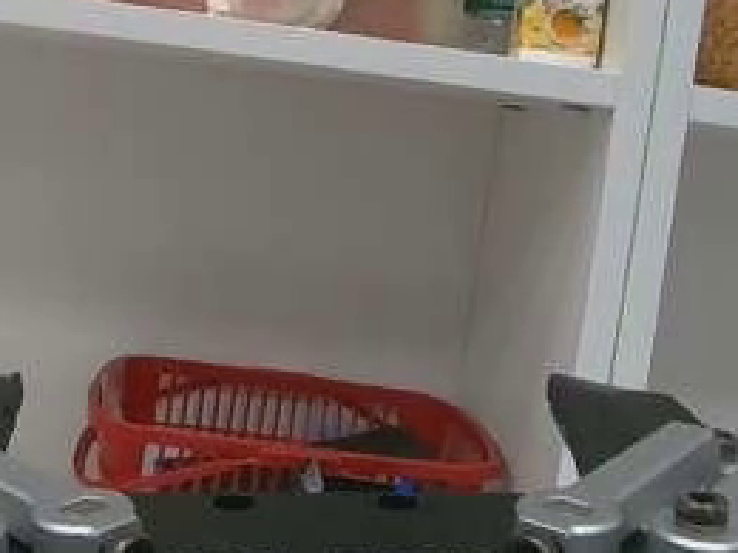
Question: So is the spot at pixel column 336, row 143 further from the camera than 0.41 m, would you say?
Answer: Yes

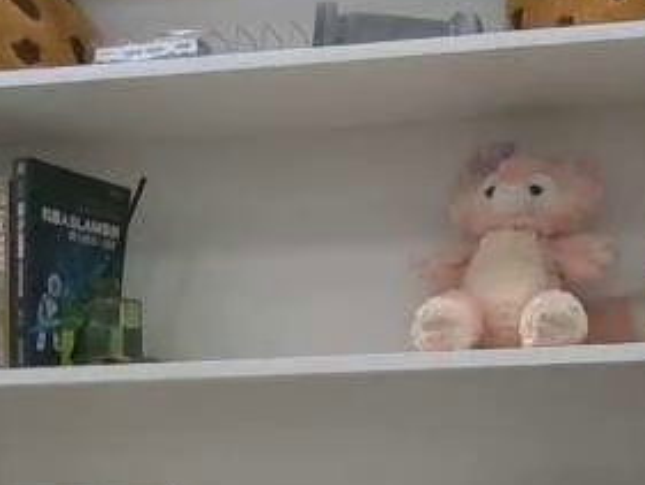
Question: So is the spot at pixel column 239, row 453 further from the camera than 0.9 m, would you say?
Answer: Yes

